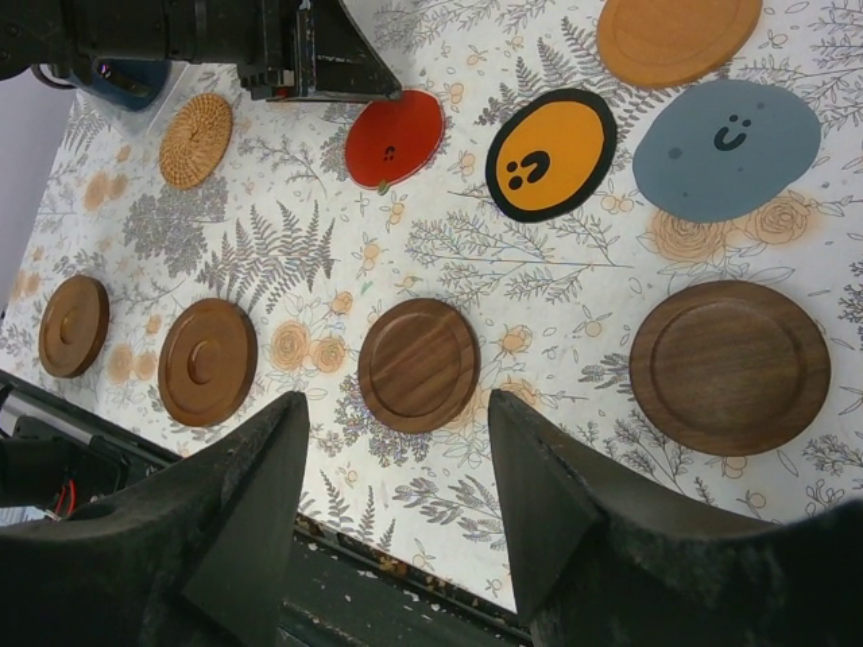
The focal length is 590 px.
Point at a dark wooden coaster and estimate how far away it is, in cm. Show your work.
Position in the image: (74, 317)
Opposite edges: (57, 377), (90, 278)
Span in the image = sqrt((90 - 57)^2 + (377 - 278)^2) = 104 px
Physical span: about 10.8 cm
Distance = focal length * physical span / span in the image = 590 * 10.8 / 104 = 61.3 cm
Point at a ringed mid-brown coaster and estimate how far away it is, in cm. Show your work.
Position in the image: (730, 364)
Opposite edges: (730, 282), (730, 454)
Span in the image = 454 - 282 = 172 px
Physical span: about 8.8 cm
Distance = focal length * physical span / span in the image = 590 * 8.8 / 172 = 30.2 cm
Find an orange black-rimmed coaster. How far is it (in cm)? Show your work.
Position in the image: (552, 151)
Opposite edges: (494, 199), (611, 112)
Span in the image = sqrt((611 - 494)^2 + (199 - 112)^2) = 146 px
Physical span: about 8.8 cm
Distance = focal length * physical span / span in the image = 590 * 8.8 / 146 = 35.6 cm
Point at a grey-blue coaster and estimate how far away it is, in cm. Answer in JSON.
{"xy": [730, 144], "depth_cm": 31.8}
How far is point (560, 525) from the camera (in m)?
0.084
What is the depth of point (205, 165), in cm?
55.4
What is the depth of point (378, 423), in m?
0.399
